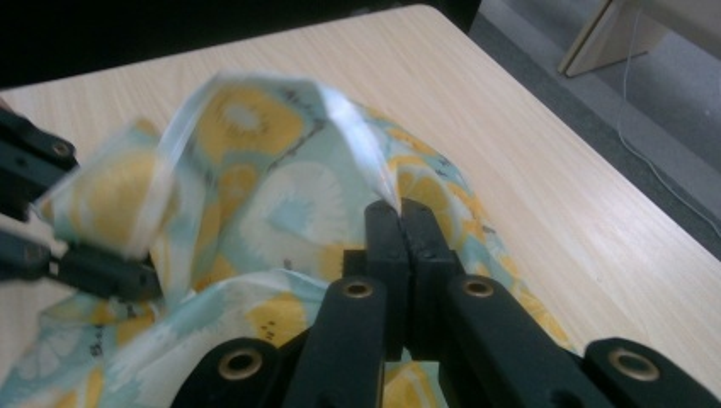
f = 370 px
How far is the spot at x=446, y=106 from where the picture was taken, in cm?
38.2 cm
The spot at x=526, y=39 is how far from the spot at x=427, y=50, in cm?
182.3 cm
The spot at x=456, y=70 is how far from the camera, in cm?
41.6 cm
